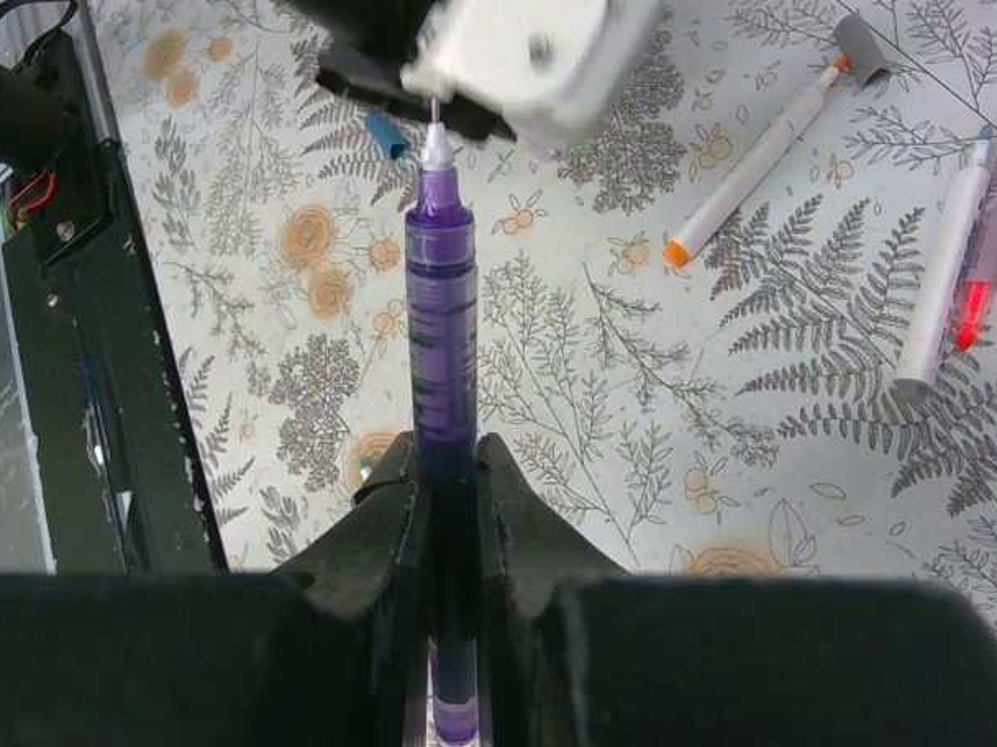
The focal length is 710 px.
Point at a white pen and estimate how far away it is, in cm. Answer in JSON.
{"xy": [919, 362], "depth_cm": 26.1}
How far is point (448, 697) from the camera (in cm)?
12.3
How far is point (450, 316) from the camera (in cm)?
9.7
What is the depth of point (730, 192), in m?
0.305
